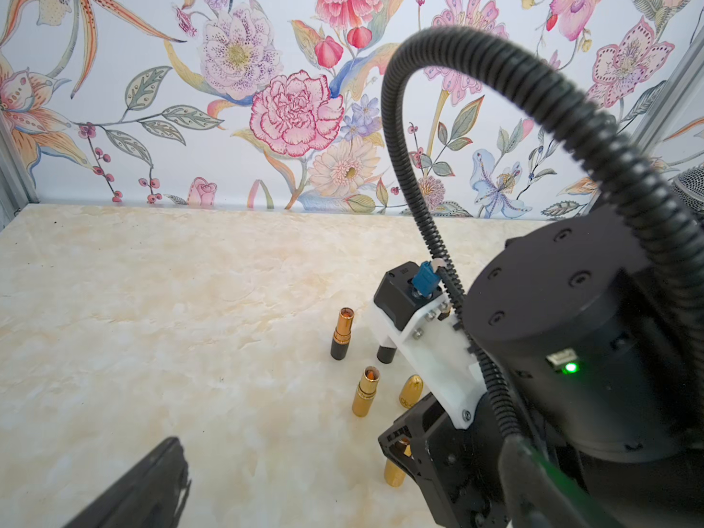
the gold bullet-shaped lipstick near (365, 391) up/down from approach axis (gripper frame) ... Down 146 millimeters.
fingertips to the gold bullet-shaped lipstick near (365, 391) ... 222 millimeters.
